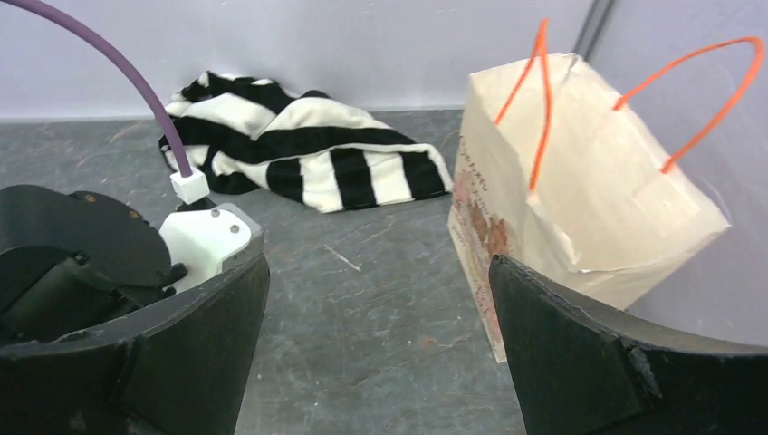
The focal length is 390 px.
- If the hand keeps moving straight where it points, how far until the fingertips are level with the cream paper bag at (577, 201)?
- ~18.1cm
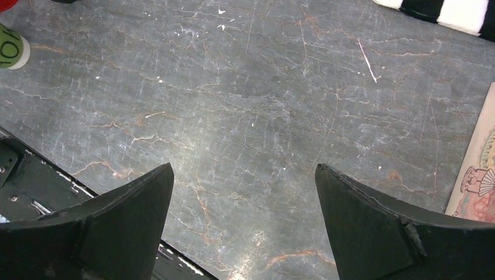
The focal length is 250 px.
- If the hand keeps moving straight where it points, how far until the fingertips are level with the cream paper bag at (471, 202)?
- ~5.2cm
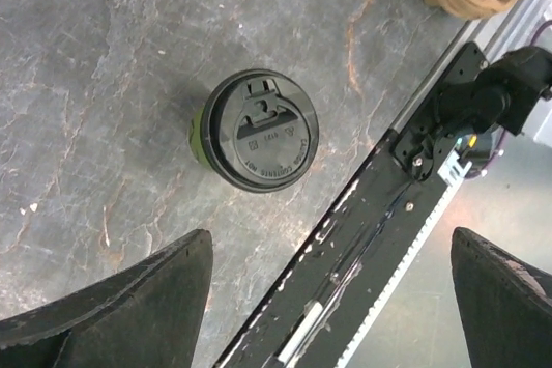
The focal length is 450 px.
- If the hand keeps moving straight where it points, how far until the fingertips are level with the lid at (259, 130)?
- ~14.9cm
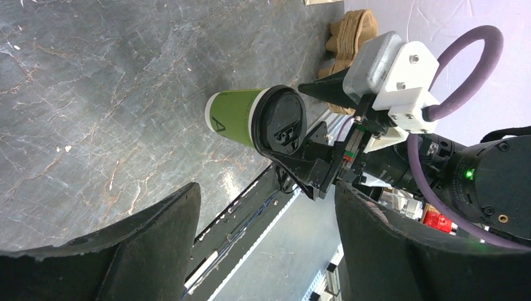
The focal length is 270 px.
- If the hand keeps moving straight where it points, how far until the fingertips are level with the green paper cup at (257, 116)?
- ~14.0cm
